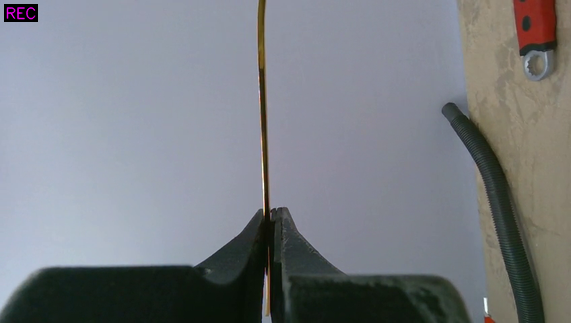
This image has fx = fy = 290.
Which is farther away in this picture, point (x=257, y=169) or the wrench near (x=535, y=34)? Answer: Point (x=257, y=169)
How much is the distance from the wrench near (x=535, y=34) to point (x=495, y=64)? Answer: 0.085 metres
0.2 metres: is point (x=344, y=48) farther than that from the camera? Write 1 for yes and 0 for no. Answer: 1
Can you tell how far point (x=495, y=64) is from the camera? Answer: 0.354 metres
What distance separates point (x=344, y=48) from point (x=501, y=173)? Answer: 0.288 metres
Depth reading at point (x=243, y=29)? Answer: 0.466 metres
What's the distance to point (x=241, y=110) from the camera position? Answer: 0.488 metres
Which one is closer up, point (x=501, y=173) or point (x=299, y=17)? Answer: Point (x=501, y=173)
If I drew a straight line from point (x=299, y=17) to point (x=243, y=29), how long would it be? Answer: 0.093 metres
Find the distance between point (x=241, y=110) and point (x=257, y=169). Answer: 0.103 metres
